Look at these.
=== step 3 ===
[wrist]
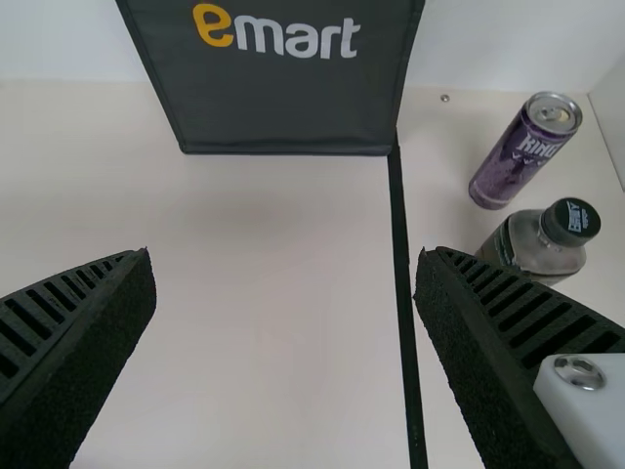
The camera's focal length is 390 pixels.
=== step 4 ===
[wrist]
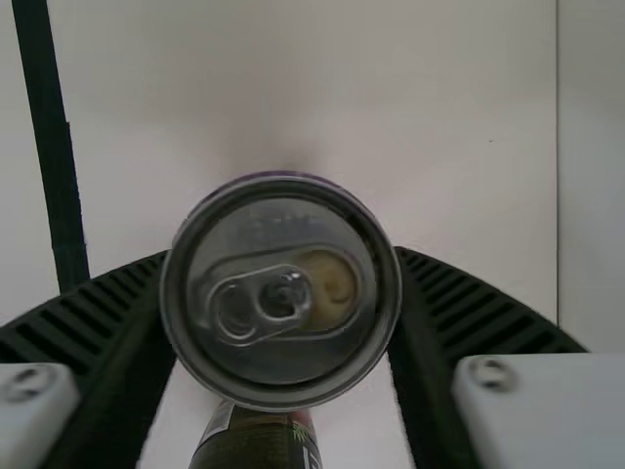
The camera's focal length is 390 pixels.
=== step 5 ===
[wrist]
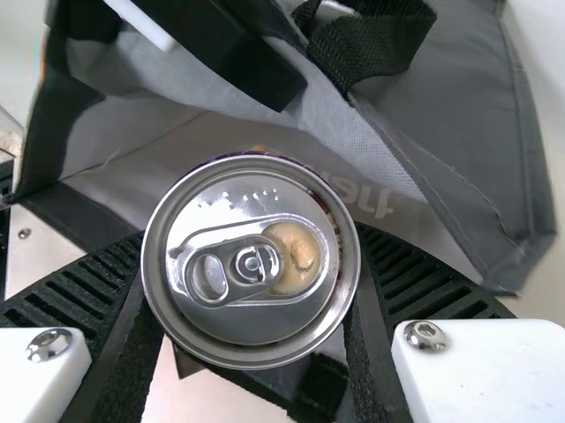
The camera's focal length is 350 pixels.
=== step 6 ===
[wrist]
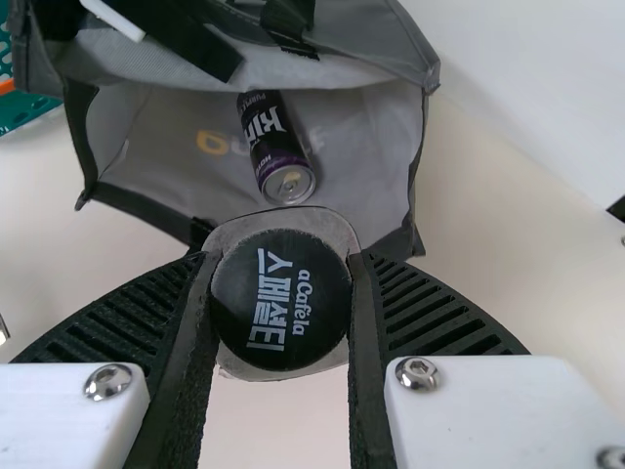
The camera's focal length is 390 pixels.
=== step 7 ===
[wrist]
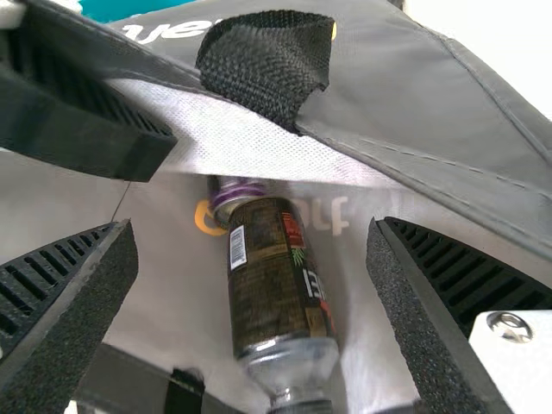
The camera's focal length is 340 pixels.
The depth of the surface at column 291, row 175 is 143 mm.
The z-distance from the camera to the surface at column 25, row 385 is 60 mm.
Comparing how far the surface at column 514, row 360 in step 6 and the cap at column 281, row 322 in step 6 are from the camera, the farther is the cap at column 281, row 322 in step 6.
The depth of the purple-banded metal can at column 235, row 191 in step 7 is 272 mm.
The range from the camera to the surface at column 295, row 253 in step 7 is 232 mm.
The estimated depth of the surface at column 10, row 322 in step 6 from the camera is 375 mm.
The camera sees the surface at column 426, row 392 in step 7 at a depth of 73 mm.
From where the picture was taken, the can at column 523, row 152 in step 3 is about 400 mm away.
